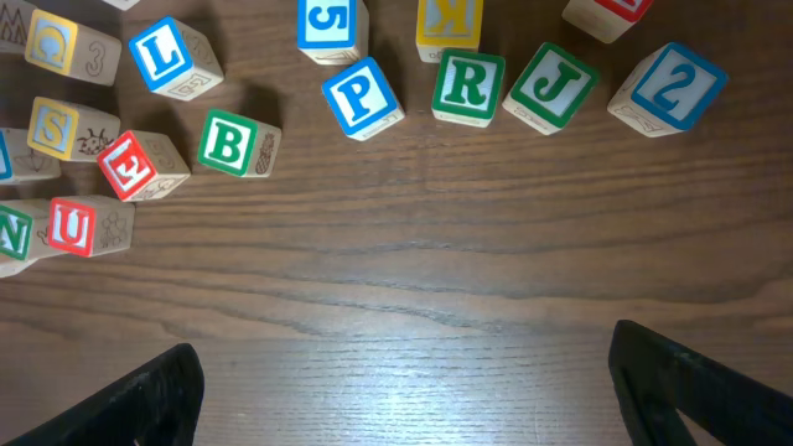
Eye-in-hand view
**the cube located at <673, 86> how wide
A: 0.014 metres
B: 0.022 metres
C: 0.034 metres**
C: 0.034 metres

**So how far away from us is the cube located at <673, 86> in this picture?
A: 0.343 metres
B: 0.671 metres
C: 0.090 metres
D: 0.176 metres**
D: 0.176 metres

